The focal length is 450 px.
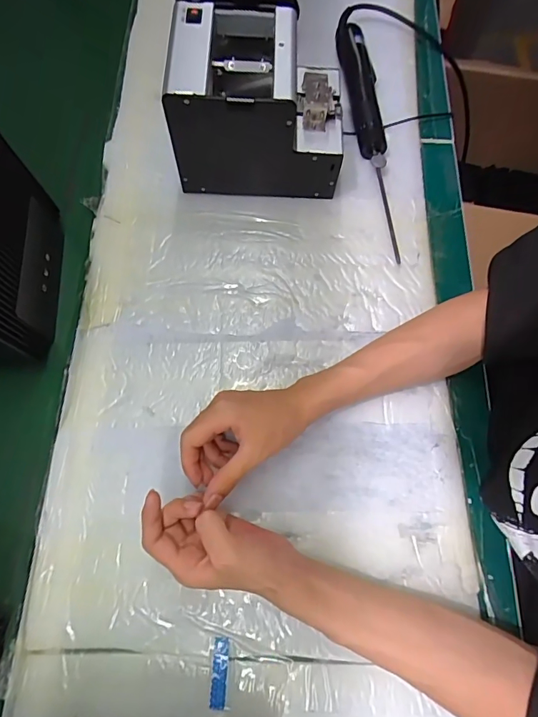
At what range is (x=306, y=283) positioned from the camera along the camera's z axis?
0.497 metres

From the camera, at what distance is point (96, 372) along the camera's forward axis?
0.462 metres

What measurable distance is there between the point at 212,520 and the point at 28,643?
0.649 feet

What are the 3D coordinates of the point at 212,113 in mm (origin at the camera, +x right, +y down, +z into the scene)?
(-54, -233, 414)

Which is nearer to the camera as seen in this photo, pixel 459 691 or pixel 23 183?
pixel 459 691

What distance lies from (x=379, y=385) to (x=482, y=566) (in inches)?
7.65

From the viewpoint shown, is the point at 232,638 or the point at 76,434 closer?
the point at 232,638

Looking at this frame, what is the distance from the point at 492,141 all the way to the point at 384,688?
1286 mm

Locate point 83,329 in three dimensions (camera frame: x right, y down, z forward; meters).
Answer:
(-0.196, -0.031, 0.480)

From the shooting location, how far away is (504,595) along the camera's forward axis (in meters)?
0.414

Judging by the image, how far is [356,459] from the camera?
44.2 cm

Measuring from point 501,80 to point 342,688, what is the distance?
123.0 cm

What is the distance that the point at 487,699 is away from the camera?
1.103 ft

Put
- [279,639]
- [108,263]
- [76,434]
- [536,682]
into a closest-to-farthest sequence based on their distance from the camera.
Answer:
[536,682]
[279,639]
[76,434]
[108,263]

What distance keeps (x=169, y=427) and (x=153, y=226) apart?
0.232m

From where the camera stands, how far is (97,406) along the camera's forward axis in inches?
17.68

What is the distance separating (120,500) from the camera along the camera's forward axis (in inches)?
16.80

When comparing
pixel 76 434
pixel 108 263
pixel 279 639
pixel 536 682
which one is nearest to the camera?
pixel 536 682

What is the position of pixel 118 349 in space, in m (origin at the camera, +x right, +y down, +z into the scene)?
(-0.157, -0.011, 0.471)

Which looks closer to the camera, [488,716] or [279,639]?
[488,716]

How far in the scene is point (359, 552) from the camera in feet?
1.360

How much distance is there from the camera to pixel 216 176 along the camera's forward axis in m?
0.500

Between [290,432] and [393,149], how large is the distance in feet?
1.276
